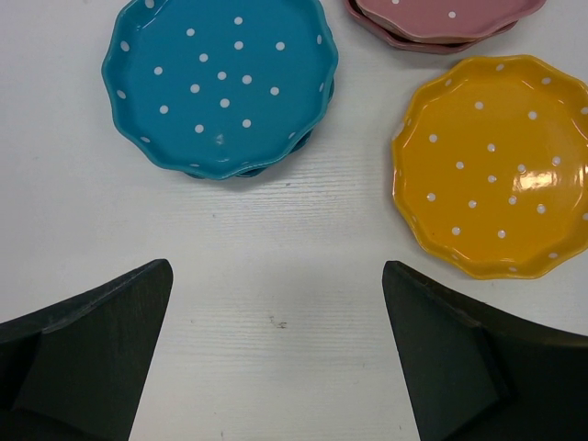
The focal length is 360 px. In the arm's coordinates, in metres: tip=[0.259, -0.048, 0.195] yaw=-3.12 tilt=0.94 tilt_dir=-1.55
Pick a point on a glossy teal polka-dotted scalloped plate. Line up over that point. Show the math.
Glossy teal polka-dotted scalloped plate: at (219, 86)
Going straight down, the gripper lands at: (287, 255)
Offset right in the image ≈ -0.058 m
Offset up in the image ≈ 0.146 m
Image right, in the arm's axes = (cos(yaw), sin(yaw)) = (cos(-3.12), sin(-3.12)) = (-1.000, -0.022)
Image up, in the arm's axes = (-sin(yaw), cos(yaw)) = (0.022, -1.000)
Move = offset right × image right + offset up × image up = -0.058 × (-1.000, -0.022) + 0.146 × (0.022, -1.000) = (0.061, -0.145) m
New position = tip + move = (0.259, -0.048) + (0.061, -0.145) = (0.320, -0.193) m
Distance to move = √(0.061² + (-0.145)²) = 0.157 m
Lined up before the move (within 0.02 m)? 0.157 ≥ 0.02, so no
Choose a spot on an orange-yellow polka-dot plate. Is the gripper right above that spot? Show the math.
Orange-yellow polka-dot plate: at (491, 144)
Going straight down, the gripper lands at: (287, 255)
Offset right in the image ≈ 0.182 m
Offset up in the image ≈ 0.099 m
Image right, in the arm's axes = (cos(yaw), sin(yaw)) = (cos(-3.12), sin(-3.12)) = (-1.000, -0.022)
Image up, in the arm's axes = (-sin(yaw), cos(yaw)) = (0.022, -1.000)
Move = offset right × image right + offset up × image up = 0.182 × (-1.000, -0.022) + 0.099 × (0.022, -1.000) = (-0.180, -0.103) m
New position = tip + move = (0.259, -0.048) + (-0.180, -0.103) = (0.079, -0.151) m
Distance to move = √((-0.180)² + (-0.103)²) = 0.207 m
Lined up (within 0.02 m)? 0.207 ≥ 0.02, so no
